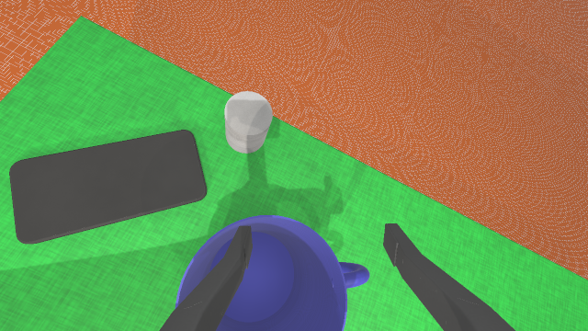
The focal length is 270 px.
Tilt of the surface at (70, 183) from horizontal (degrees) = 0
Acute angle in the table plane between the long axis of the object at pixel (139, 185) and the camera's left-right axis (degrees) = 17
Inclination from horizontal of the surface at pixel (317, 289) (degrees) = 85
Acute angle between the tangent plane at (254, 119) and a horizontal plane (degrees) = 0
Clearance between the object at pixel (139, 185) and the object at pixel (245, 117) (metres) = 0.031
